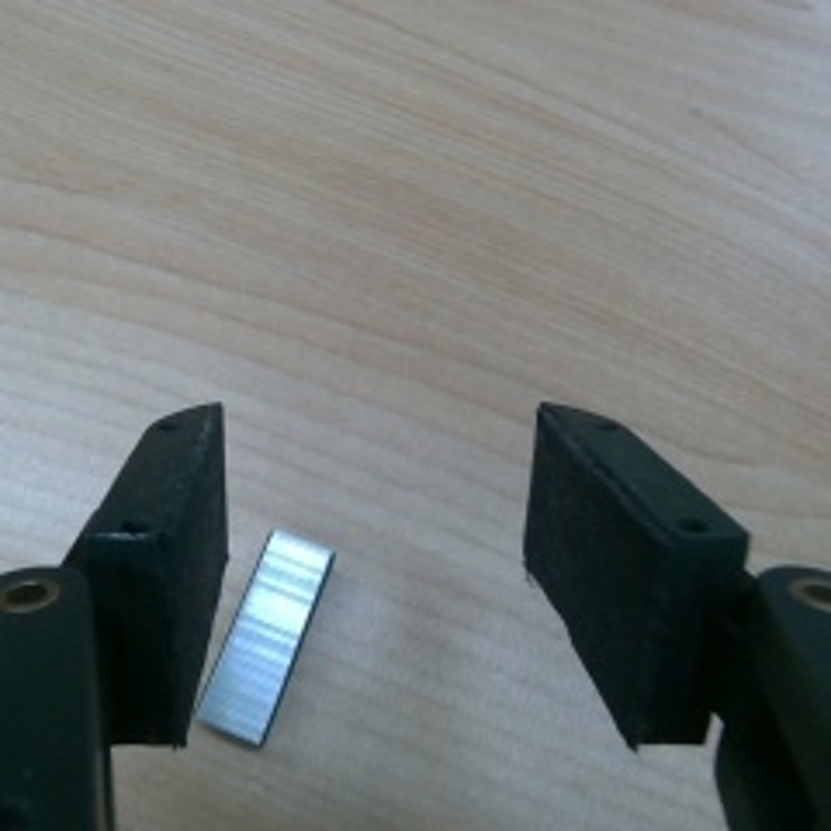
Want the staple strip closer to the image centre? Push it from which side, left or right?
left
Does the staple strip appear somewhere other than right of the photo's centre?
yes
